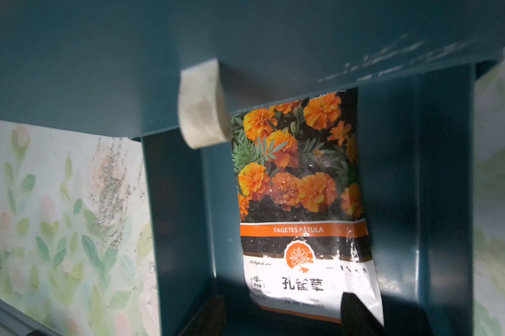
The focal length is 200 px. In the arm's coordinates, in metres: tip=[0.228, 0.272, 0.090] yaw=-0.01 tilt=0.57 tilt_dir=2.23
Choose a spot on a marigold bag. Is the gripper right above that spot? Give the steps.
Marigold bag: pixel (301, 203)
Going straight down, the gripper lands at: (309, 254)
Offset right in the picture ≈ -0.006 m
Offset up in the picture ≈ 0.037 m
Picture right, in the arm's axes = (cos(yaw), sin(yaw)) = (cos(-0.01), sin(-0.01)) = (1.000, -0.010)
Picture up, in the arm's axes = (-sin(yaw), cos(yaw)) = (0.010, 1.000)
Move = offset right · picture right + offset up · picture up = -0.006 · (1.000, -0.010) + 0.037 · (0.010, 1.000) = (-0.006, 0.037) m
New position = tip + move = (0.228, 0.272) + (-0.006, 0.037) = (0.222, 0.309) m
Distance to move = √((-0.006)² + 0.037²) = 0.037 m
Lined up (within 0.02 m)? 0.037 ≥ 0.02, so no
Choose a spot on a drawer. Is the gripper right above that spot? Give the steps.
Drawer: pixel (417, 187)
Going straight down, the gripper lands at: (309, 254)
Offset right in the picture ≈ 0.072 m
Offset up in the picture ≈ 0.049 m
Picture right, in the arm's axes = (cos(yaw), sin(yaw)) = (cos(-0.01), sin(-0.01)) = (1.000, -0.010)
Picture up, in the arm's axes = (-sin(yaw), cos(yaw)) = (0.010, 1.000)
Move = offset right · picture right + offset up · picture up = 0.072 · (1.000, -0.010) + 0.049 · (0.010, 1.000) = (0.072, 0.048) m
New position = tip + move = (0.228, 0.272) + (0.072, 0.048) = (0.300, 0.320) m
Distance to move = √(0.072² + 0.048²) = 0.087 m
Lined up (within 0.02 m)? 0.087 ≥ 0.02, so no
